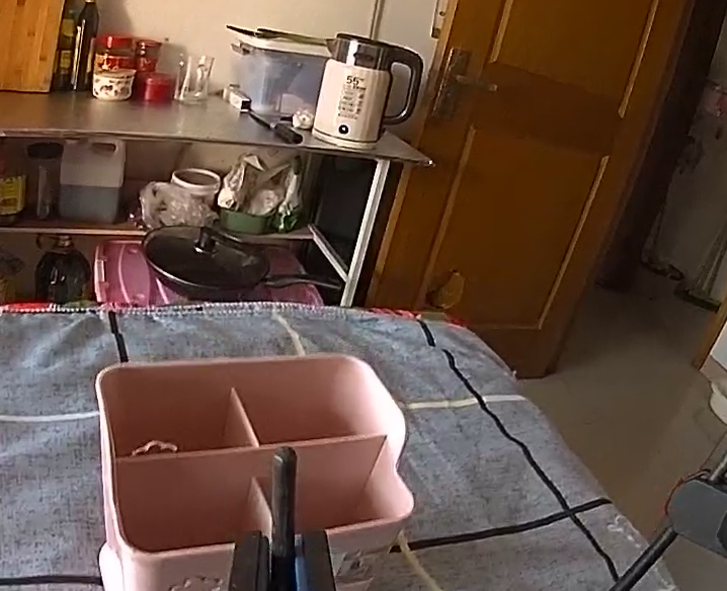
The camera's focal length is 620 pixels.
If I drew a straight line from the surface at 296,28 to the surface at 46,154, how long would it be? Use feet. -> 2.4 feet.
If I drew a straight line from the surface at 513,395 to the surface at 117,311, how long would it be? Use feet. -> 1.3 feet.
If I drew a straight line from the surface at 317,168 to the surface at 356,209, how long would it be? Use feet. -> 0.9 feet.
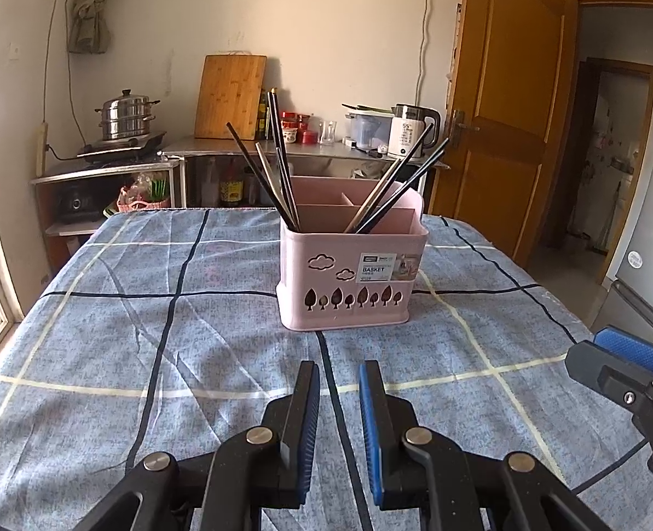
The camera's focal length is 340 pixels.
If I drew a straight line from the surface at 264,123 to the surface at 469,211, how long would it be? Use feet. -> 3.7 feet.
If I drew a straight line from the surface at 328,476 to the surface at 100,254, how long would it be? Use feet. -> 1.5 feet.
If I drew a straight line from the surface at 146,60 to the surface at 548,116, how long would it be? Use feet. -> 7.0 feet.
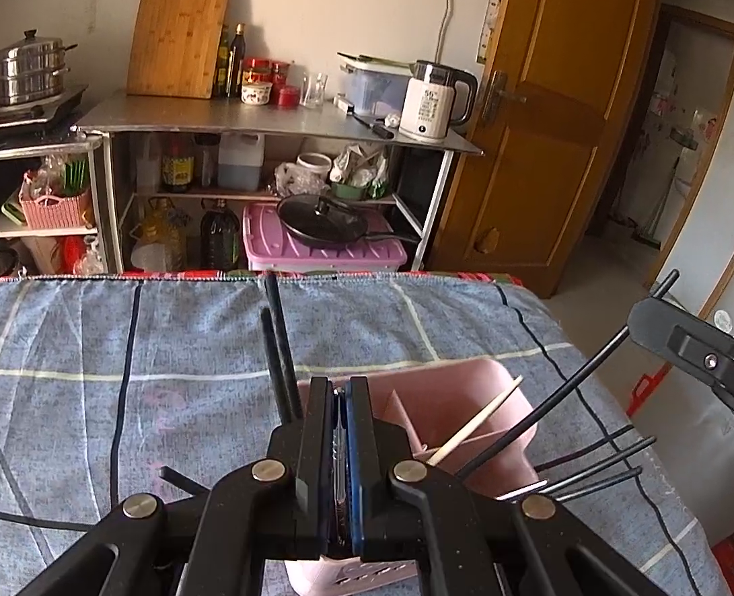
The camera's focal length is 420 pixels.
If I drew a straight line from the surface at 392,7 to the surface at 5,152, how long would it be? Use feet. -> 4.5 feet.
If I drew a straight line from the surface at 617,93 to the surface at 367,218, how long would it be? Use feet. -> 4.0 feet.
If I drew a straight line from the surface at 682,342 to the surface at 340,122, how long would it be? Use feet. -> 4.0 feet.
